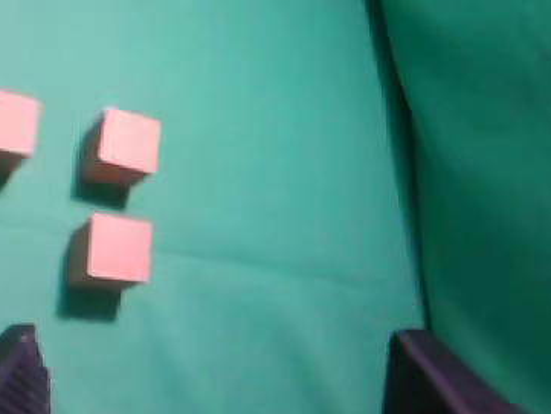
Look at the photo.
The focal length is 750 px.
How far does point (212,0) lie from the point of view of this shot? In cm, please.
46.7

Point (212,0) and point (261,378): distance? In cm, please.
23.2

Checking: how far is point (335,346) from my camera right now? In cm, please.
44.0

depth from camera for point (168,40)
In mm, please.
439

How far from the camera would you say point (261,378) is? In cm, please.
40.8

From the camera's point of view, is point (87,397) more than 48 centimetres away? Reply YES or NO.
NO.

